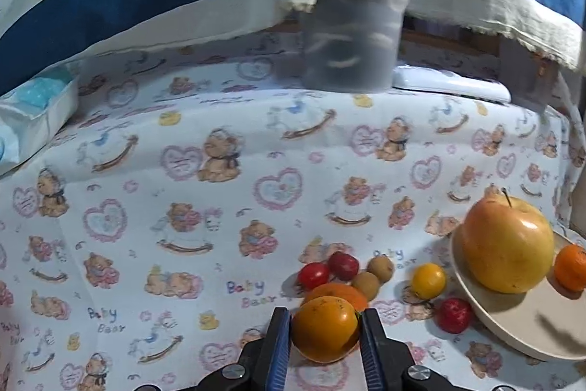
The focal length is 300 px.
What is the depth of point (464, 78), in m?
0.229
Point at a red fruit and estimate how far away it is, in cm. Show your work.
Pixel: (343, 265)
Opposite edges: (330, 255), (355, 275)
Size in pixels = √((355 − 330)² + (275 − 255)²) = 32 px
True size ≈ 2.5 cm
Depth = focal length × true size ÷ size in pixels = 300 × 2.5 ÷ 32 = 23.4 cm
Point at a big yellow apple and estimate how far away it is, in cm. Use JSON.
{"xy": [508, 245], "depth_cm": 18.9}
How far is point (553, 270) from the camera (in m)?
0.242
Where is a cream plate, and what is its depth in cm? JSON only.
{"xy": [545, 323], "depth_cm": 19.5}
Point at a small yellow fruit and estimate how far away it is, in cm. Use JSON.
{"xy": [428, 282], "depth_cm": 22.0}
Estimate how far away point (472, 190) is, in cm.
28.8
